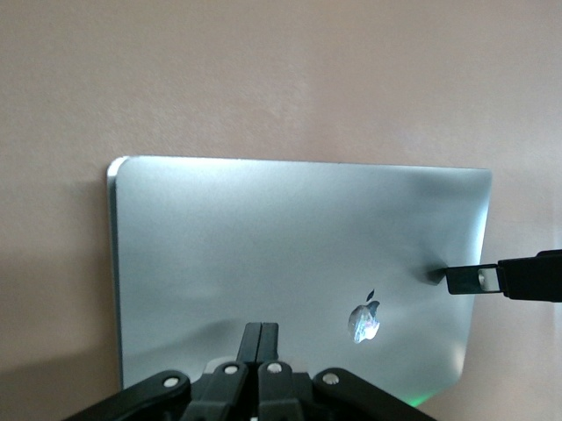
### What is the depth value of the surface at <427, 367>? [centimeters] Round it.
The z-distance from the camera to the surface at <427, 367> is 31 centimetres.

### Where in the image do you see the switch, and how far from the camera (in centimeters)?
I can't find the switch in this picture.

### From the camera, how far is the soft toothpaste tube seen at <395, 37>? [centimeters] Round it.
This image doesn't seem to have a soft toothpaste tube in it.

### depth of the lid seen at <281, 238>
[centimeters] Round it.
The image puts the lid seen at <281, 238> at a depth of 22 centimetres.

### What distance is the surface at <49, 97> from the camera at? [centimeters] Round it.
The depth of the surface at <49, 97> is 16 centimetres.

